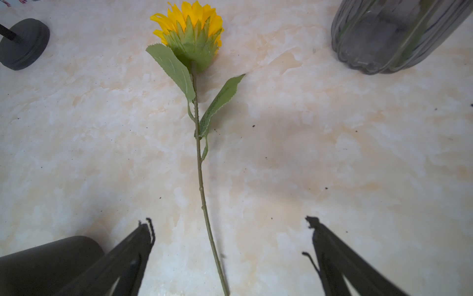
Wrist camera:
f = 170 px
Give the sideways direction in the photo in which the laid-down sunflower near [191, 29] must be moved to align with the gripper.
right
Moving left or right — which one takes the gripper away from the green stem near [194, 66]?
right
